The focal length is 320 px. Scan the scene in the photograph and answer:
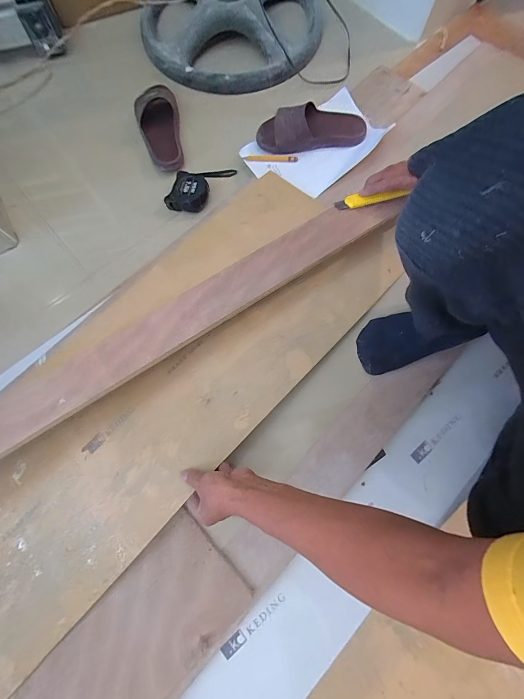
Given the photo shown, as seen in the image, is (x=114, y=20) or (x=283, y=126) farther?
(x=114, y=20)

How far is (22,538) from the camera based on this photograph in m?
0.50

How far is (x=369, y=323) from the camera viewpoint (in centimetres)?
59.3

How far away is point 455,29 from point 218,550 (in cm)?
128.2

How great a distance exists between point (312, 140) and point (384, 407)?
1.880ft

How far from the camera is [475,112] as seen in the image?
0.76 metres

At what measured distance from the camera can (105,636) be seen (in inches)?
18.16

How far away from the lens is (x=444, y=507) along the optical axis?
0.53 metres

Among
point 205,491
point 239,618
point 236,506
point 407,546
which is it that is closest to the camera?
point 407,546

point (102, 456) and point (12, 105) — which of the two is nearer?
point (102, 456)

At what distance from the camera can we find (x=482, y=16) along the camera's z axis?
0.82 meters

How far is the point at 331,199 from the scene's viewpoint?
686 mm

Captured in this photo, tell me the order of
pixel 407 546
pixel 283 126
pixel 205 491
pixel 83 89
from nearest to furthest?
1. pixel 407 546
2. pixel 205 491
3. pixel 283 126
4. pixel 83 89

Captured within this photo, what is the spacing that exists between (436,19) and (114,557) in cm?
134.0

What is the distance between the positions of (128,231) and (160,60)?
48.2 cm

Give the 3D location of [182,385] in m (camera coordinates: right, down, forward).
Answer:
(-0.133, 0.060, 0.534)

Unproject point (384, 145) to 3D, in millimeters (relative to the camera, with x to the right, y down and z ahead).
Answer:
(274, -455, 715)

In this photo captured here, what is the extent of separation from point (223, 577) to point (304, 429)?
0.26 meters

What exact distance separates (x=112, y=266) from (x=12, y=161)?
0.70 meters

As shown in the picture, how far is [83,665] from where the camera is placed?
451 mm

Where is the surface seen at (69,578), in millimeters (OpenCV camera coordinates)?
(-286, 340, 473)

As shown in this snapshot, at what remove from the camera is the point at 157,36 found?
79.6cm

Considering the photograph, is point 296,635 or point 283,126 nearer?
point 296,635
